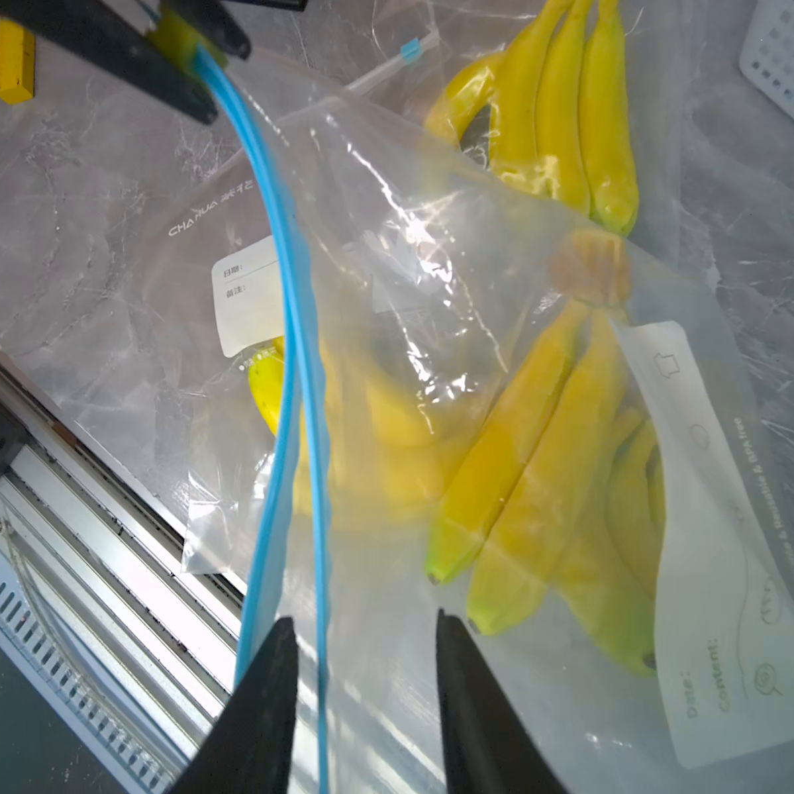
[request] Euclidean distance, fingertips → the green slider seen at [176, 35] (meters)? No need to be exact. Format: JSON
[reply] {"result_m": 0.12}
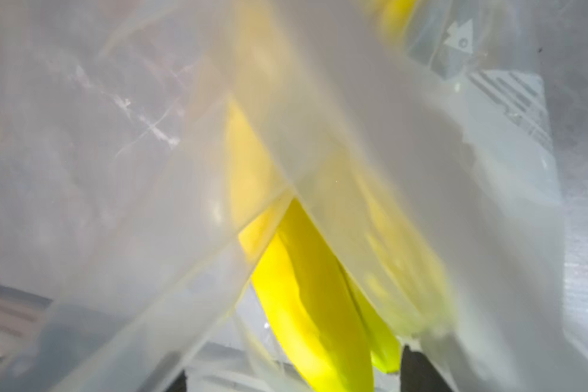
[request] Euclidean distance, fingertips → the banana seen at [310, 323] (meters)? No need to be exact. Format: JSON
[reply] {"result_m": 0.07}
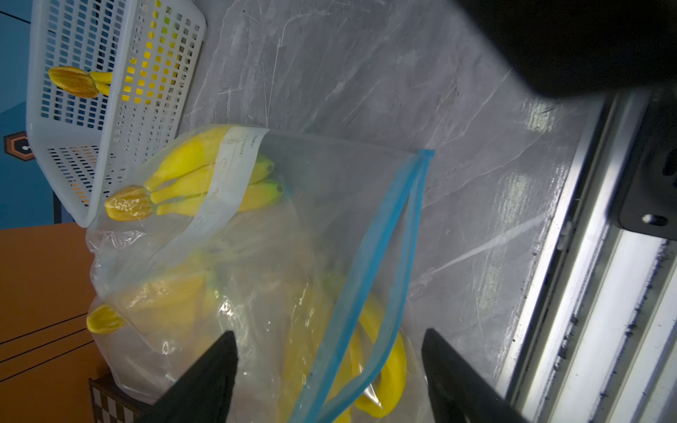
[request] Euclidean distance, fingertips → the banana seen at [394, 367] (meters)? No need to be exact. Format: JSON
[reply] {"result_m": 0.16}
